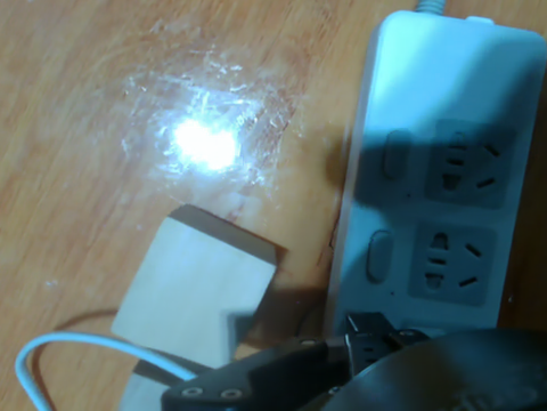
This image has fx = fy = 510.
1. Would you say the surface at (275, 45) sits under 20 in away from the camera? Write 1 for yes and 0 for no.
1
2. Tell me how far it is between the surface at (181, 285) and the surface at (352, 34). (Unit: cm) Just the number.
13.8
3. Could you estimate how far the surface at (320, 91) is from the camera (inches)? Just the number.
9.6
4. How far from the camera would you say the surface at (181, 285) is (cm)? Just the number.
20.0
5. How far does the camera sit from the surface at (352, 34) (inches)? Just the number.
9.5
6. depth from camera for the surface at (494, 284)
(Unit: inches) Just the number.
8.2
